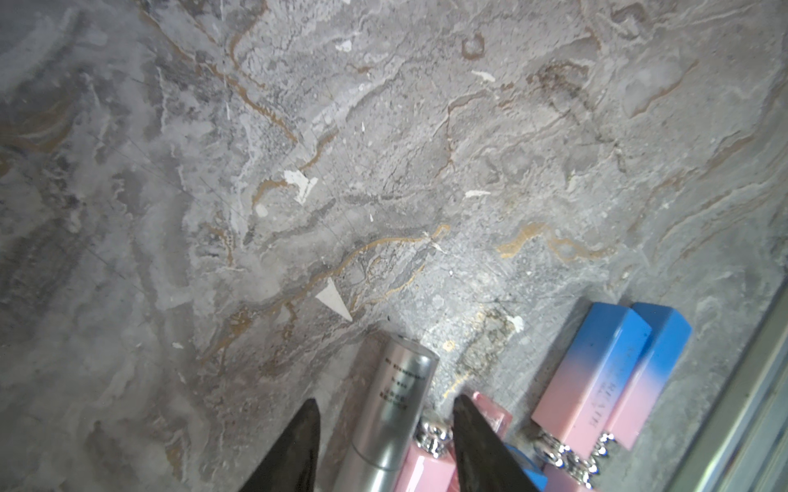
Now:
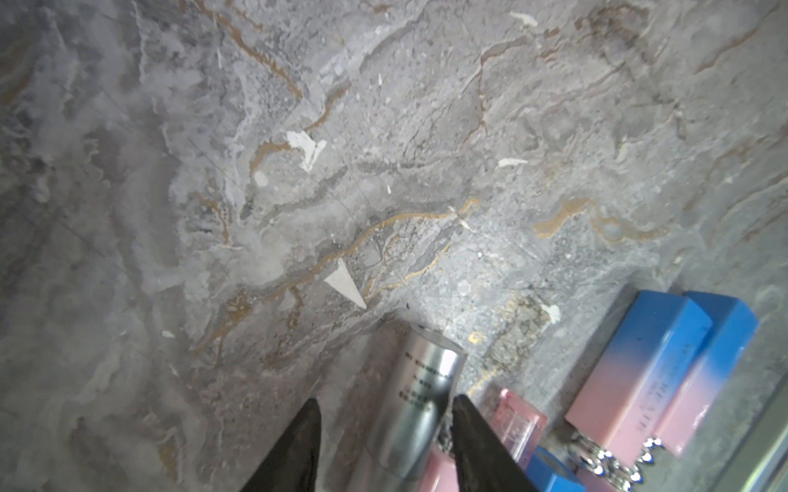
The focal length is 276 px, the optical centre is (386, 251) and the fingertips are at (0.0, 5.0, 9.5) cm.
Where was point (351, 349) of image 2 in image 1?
[339, 357]
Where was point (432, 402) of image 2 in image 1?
[408, 401]
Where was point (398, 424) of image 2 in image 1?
[380, 422]
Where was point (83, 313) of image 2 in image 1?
[103, 328]
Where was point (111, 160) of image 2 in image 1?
[134, 197]
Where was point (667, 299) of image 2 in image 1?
[614, 309]
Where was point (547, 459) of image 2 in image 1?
[516, 456]
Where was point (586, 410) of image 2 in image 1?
[549, 410]
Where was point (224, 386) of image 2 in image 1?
[226, 392]
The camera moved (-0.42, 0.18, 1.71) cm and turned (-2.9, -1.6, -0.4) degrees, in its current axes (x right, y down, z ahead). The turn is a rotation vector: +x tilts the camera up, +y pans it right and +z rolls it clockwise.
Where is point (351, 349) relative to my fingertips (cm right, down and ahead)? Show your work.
Match in image 1: (339, 357)
Lens distortion: small
With the camera's turn undone = (339, 357) rotated by (2.9, 1.6, 0.4) degrees = (347, 341)
Disparity in y = 341 - 349 = -8 px, too small to triangulate
Depth: about 10.5 cm
Right of the camera: about -1.3 cm
Down from the camera: about 3.5 cm
From the fingertips = (right, down, depth) - fingertips = (-1.3, 3.5, 10.5) - (0.0, 5.0, 9.5) = (-1.3, -1.5, 1.0) cm
Would closing now pinch that exact spot? no
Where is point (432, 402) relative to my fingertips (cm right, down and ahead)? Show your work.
Match in image 1: (408, 401)
Lens distortion: small
With the camera's turn undone = (408, 401) rotated by (2.9, 1.6, 0.4) degrees = (414, 384)
Disparity in x = 414 - 432 = -18 px
Pixels from centre = 414 - 386 = 28 px
Depth = (focal length * move right - pixels from centre * move ahead) / disparity = (276 * (-0.42) - 28 * 1.71) / (-18) = (-115.92 - 47.88) / (-18) = -163.8 / (-18) = 9.1 cm
Right of the camera: about 1.5 cm
Down from the camera: about 4.7 cm
From the fingertips = (right, down, depth) - fingertips = (1.5, 4.7, 9.1) - (0.0, 5.0, 9.5) = (1.5, -0.3, -0.4) cm
Would closing now pinch that exact spot? yes
